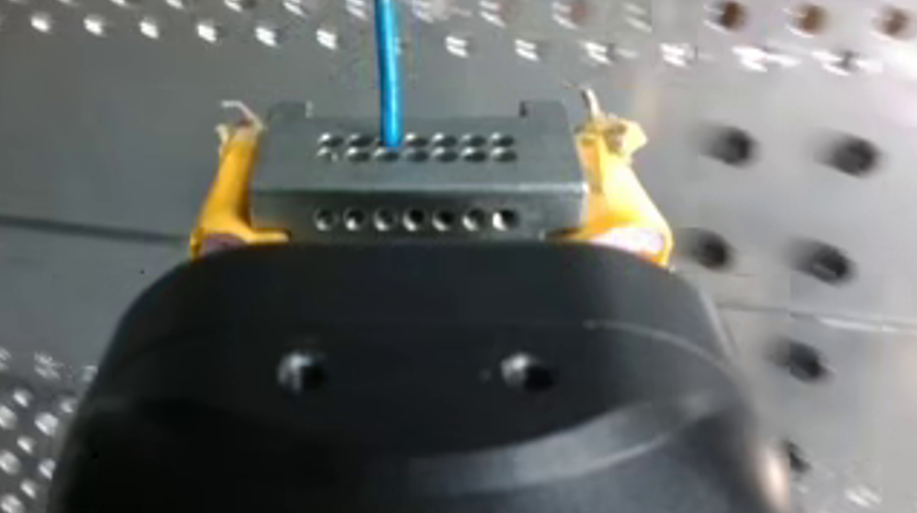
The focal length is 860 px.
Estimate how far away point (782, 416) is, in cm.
25.6
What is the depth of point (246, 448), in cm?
7.2
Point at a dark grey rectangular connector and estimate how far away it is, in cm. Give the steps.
Pixel: (483, 180)
Endpoints: (255, 172), (583, 172)
Apparent size = 583 - 255 = 328 px
Actual size: about 4.7 cm
Depth = focal length * actual size / apparent size = 860 * 4.7 / 328 = 12.3 cm
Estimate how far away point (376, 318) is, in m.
0.08
